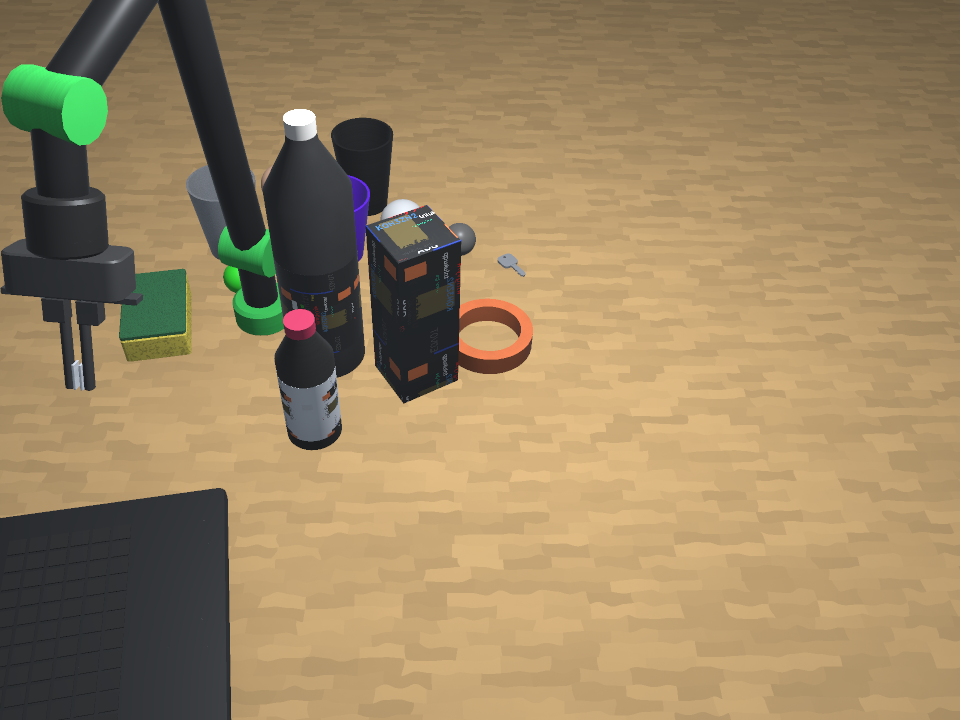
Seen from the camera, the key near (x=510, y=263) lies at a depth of 47.5 inches.
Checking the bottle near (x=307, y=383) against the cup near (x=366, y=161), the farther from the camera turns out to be the cup.
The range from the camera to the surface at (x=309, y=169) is 34.6 inches.
